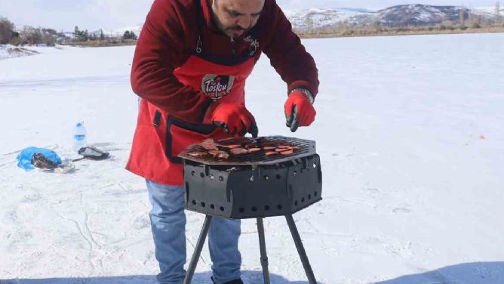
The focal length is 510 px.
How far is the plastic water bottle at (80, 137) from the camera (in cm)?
582.8
